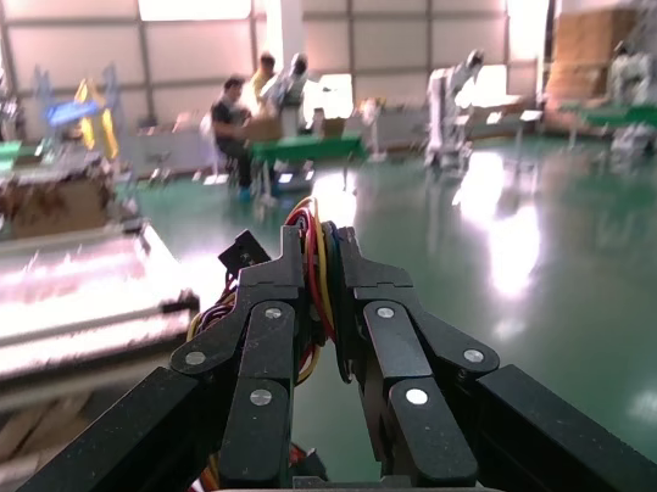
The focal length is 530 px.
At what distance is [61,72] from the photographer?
6.524 m

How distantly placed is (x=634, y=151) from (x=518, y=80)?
8.084ft

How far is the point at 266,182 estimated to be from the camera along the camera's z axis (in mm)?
6290

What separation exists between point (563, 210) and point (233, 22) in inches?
194.35

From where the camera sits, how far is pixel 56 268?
54.05 inches

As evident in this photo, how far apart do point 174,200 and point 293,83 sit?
1932 mm

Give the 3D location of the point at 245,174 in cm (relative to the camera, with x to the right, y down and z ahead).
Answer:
(-100.8, -86.0, 632.9)

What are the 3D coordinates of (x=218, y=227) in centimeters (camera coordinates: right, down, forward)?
(-106.0, -18.3, 503.0)

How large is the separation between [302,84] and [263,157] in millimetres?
1047

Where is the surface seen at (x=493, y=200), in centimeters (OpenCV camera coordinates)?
(161.4, -45.7, 541.7)

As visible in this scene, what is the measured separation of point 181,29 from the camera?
6957 mm

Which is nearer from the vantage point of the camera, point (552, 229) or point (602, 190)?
point (552, 229)

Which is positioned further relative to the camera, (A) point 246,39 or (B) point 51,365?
(A) point 246,39

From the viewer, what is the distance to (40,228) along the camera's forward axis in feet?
7.546

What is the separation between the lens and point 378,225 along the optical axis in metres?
4.724

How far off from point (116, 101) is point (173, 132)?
82.7 centimetres

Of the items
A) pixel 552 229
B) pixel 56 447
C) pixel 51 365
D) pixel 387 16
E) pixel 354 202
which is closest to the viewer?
pixel 51 365

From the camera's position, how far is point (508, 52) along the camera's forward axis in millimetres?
8923

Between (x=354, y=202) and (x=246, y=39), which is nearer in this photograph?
(x=354, y=202)

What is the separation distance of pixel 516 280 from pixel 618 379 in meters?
1.114

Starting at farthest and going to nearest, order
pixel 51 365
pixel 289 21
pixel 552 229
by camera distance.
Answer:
pixel 289 21 → pixel 552 229 → pixel 51 365

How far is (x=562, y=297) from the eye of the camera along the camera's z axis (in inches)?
124.98

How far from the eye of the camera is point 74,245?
1474mm
